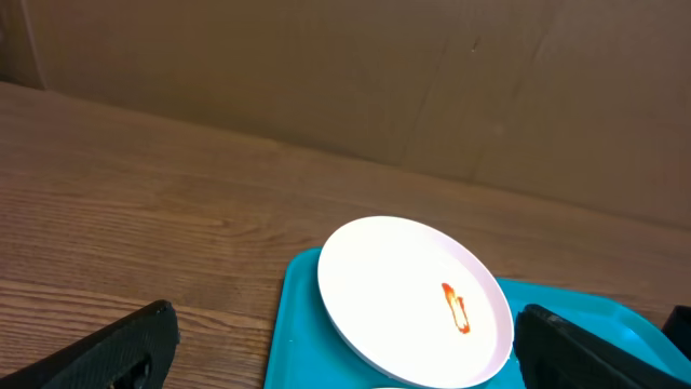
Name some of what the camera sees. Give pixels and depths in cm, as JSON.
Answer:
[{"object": "brown board", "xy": [323, 75], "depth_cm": 55.4}]

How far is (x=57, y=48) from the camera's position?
0.529 meters

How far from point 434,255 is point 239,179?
0.269 meters

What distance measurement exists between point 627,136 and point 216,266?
71.6 centimetres

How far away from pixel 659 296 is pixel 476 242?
0.266 meters

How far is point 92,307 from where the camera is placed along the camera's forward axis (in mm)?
262

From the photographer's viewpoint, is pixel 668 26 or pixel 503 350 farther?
pixel 668 26

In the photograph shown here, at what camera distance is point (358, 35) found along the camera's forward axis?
523mm

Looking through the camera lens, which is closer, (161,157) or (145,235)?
(145,235)

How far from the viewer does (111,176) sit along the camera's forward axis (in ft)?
1.329

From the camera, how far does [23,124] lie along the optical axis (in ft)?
1.481

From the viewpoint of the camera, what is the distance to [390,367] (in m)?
0.258

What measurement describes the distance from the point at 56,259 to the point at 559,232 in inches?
26.12

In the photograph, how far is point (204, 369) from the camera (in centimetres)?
24.5

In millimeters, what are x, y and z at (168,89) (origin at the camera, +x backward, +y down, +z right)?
(-564, -172, -288)

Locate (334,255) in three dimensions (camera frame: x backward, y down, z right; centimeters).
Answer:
(-33.5, 5.7, -1.2)

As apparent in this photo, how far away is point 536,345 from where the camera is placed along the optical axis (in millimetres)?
86

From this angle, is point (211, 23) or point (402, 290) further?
point (211, 23)
